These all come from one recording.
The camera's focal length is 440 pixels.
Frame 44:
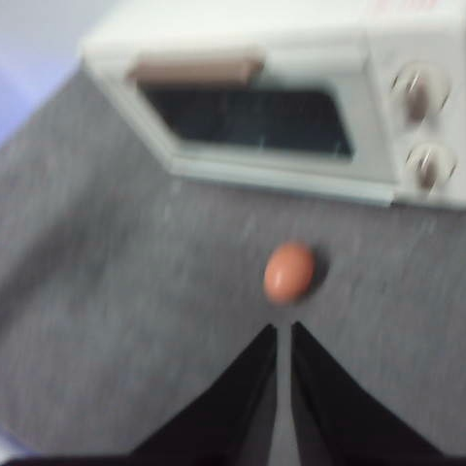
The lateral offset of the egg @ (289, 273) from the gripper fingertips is 0.7 centimetres right.
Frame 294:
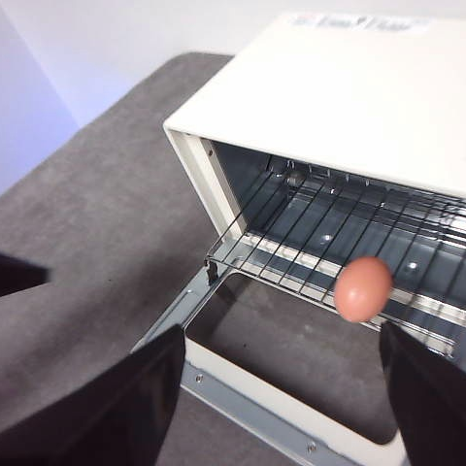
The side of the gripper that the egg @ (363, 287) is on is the right.
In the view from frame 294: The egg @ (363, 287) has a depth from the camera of 36.2 centimetres.
